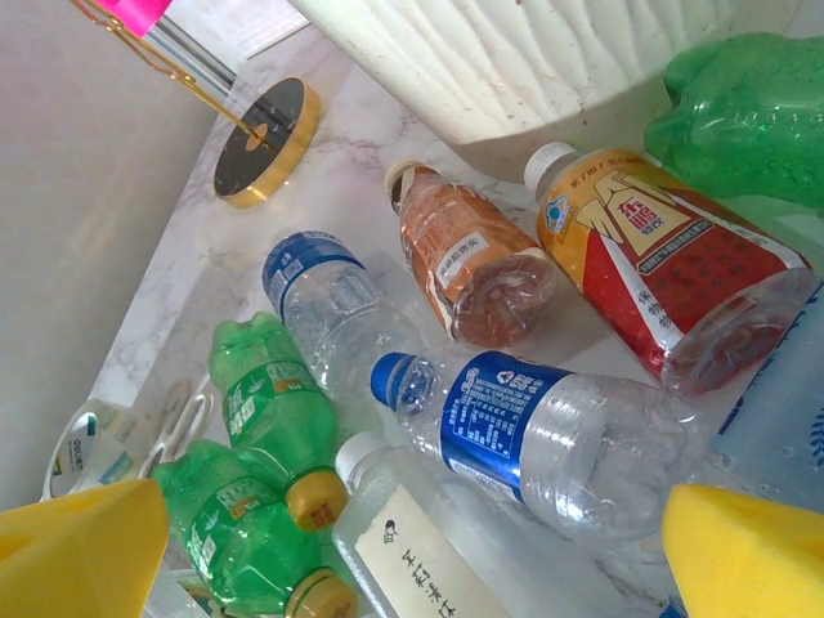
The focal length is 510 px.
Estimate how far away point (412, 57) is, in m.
0.221
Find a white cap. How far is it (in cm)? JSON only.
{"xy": [554, 151], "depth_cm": 24.3}
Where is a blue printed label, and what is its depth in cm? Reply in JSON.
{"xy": [498, 389], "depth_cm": 19.4}
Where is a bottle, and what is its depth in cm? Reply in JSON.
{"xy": [690, 283], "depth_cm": 16.3}
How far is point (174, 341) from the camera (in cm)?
52.3
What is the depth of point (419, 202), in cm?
27.3
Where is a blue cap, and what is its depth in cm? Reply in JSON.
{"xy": [304, 250], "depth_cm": 31.8}
